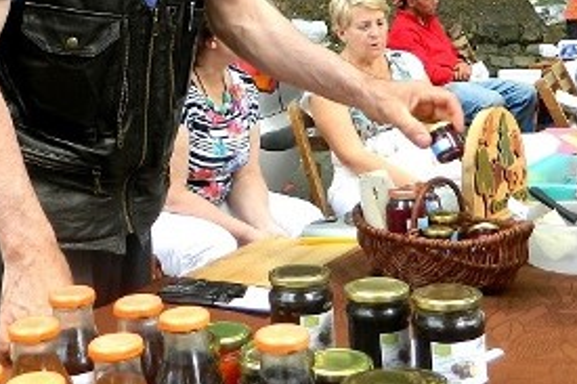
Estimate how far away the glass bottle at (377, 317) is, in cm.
170.9
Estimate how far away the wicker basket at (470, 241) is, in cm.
217.8
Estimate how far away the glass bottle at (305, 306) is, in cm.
173.9
